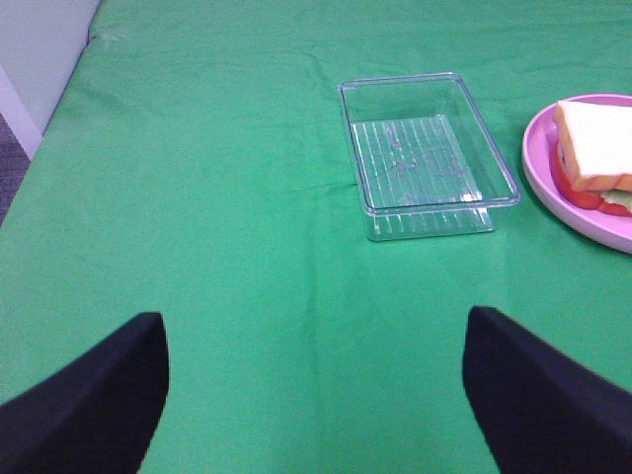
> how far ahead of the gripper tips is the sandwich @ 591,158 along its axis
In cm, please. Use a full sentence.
Measured along the approach axis, the fingertips are short of the sandwich @ 591,158 by 32.4 cm.
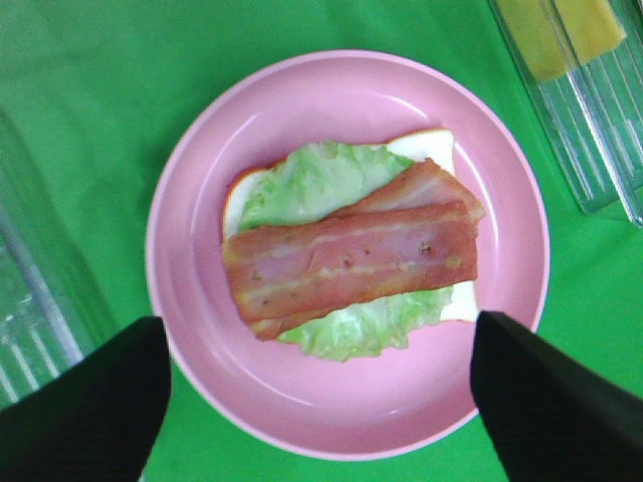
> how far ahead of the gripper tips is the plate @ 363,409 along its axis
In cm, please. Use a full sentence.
Measured along the approach axis, the fingertips are short of the plate @ 363,409 by 11.5 cm.
